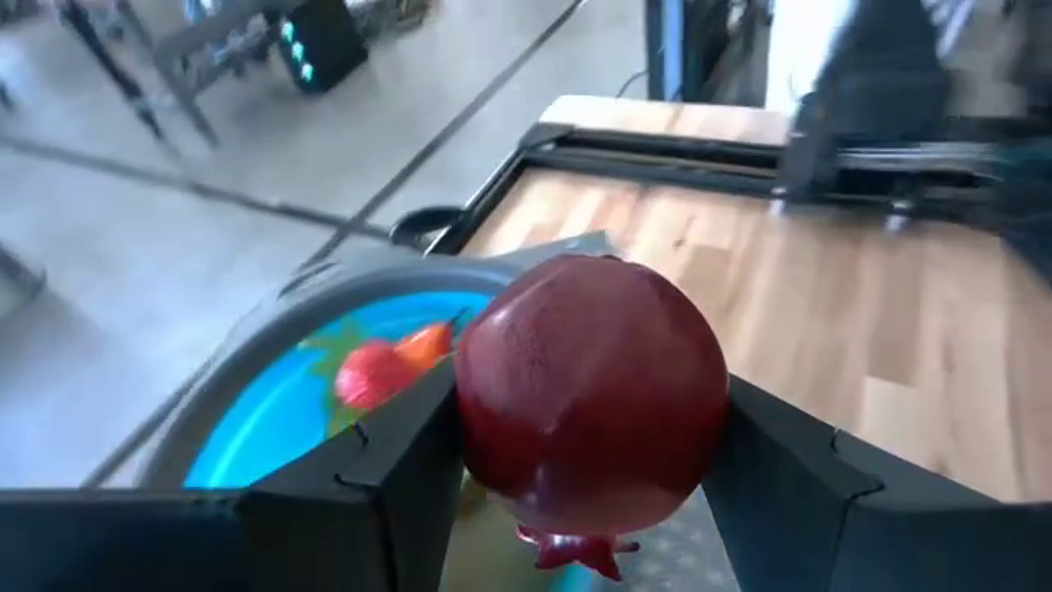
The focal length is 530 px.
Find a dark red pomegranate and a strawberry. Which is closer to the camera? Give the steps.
Dark red pomegranate: pixel (594, 400), depth ≈ 8.0 cm
Strawberry: pixel (373, 375), depth ≈ 23.5 cm
Compare the depths: 8.0 < 23.5
Closer: dark red pomegranate
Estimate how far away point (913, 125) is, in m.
0.480
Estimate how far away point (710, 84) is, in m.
2.156
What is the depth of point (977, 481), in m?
0.357
